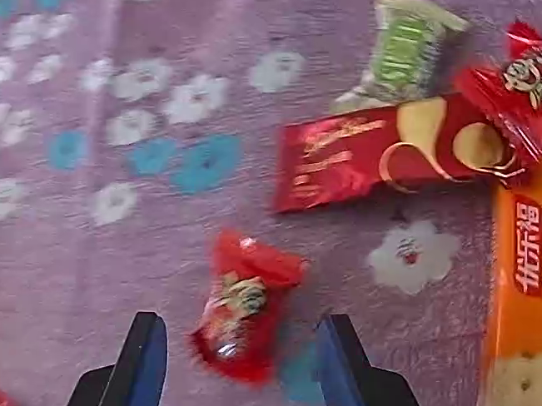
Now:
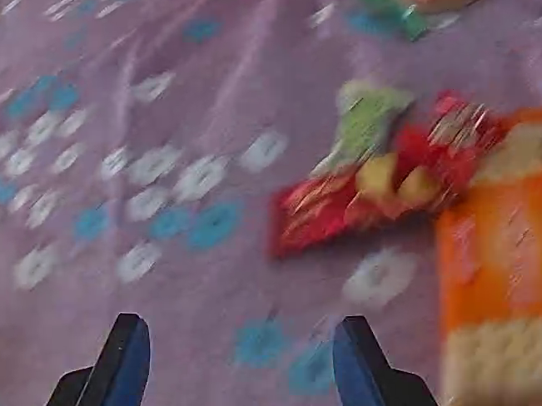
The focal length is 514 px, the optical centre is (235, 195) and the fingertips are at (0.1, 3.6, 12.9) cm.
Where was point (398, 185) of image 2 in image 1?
[447, 142]
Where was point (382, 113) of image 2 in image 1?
[429, 39]
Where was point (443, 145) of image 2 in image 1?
[514, 96]
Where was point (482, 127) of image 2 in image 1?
out of view
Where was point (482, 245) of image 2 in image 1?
out of view
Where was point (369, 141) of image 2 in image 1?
[410, 75]
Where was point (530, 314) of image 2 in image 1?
out of view
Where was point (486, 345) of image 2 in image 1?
[541, 380]
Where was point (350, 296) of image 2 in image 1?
[369, 279]
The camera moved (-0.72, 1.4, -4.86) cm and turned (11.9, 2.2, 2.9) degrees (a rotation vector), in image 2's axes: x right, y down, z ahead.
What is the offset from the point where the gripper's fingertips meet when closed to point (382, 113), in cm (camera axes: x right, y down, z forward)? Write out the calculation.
Same point in image 1: (429, 39)
Lens distortion: too large to triangulate
Depth by eye ≈ 21.3 cm
Right of the camera ≈ 6.3 cm
Down from the camera ≈ -3.5 cm
From the fingertips = (right, down, depth) − fingertips = (6.3, -3.5, 21.3) − (0.1, 3.6, 12.9) = (6.2, -7.1, 8.4) cm
Between the fingers? no
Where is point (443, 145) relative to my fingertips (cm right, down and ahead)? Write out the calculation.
Same point in image 1: (514, 96)
Lens distortion: too large to triangulate
Depth by eye ≈ 16.9 cm
Right of the camera ≈ 7.3 cm
Down from the camera ≈ -1.8 cm
From the fingertips = (right, down, depth) − fingertips = (7.3, -1.8, 16.9) − (0.1, 3.6, 12.9) = (7.2, -5.4, 4.0) cm
Between the fingers? no
